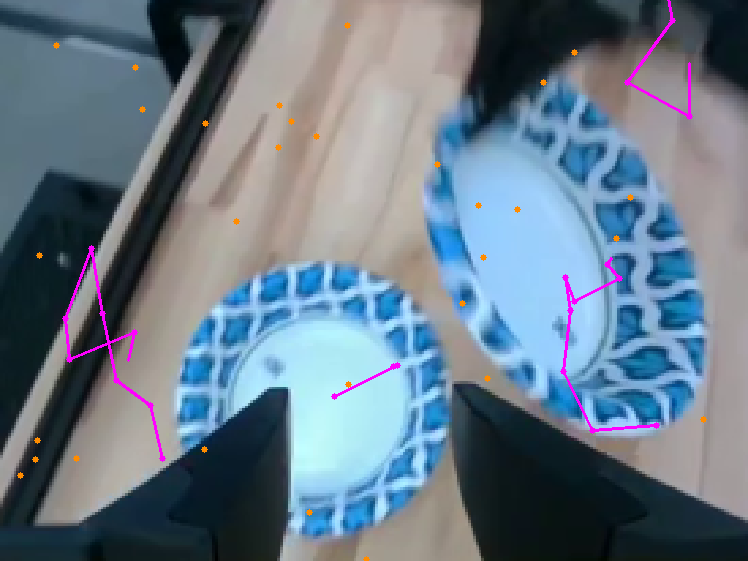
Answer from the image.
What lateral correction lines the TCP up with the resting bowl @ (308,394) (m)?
0.016 meters to the left.
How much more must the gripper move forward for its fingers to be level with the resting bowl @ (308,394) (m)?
About 0.278 meters.
